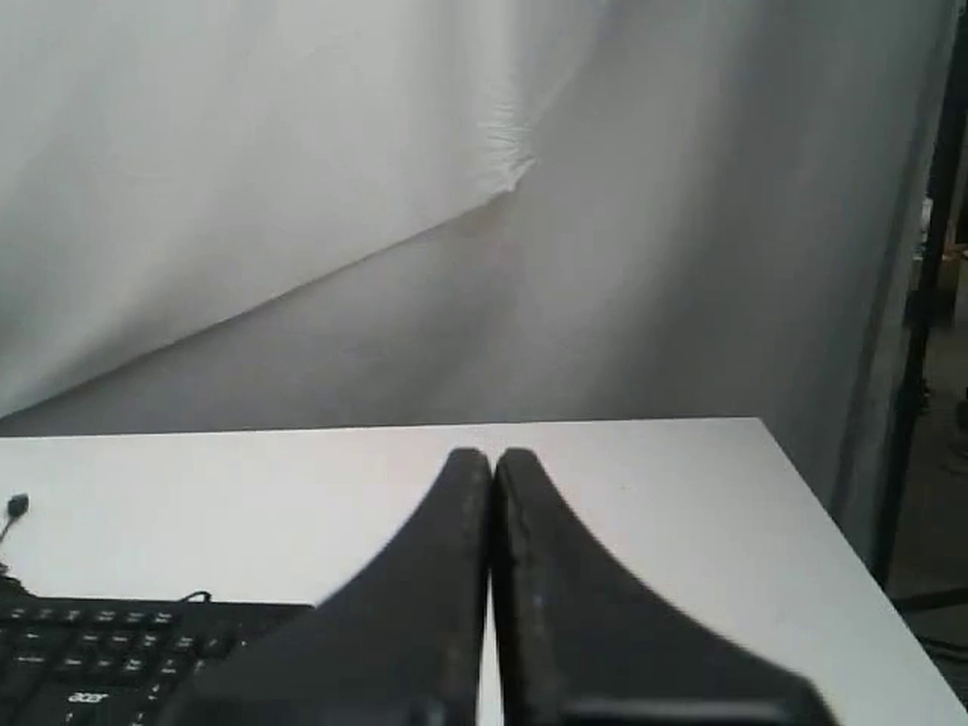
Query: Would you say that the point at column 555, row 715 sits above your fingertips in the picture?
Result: No.
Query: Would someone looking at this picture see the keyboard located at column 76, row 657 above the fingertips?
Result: No.
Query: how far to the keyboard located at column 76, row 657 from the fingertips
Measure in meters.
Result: Roughly 0.429 meters.
